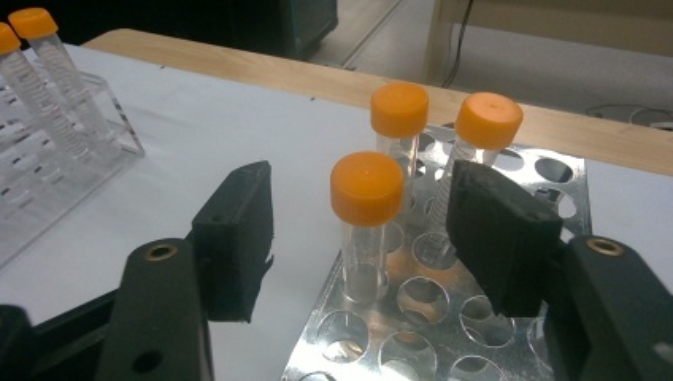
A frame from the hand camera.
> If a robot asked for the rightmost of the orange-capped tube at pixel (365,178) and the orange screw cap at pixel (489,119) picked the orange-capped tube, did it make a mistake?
yes
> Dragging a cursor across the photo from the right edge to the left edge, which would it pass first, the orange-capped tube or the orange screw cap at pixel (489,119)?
the orange screw cap
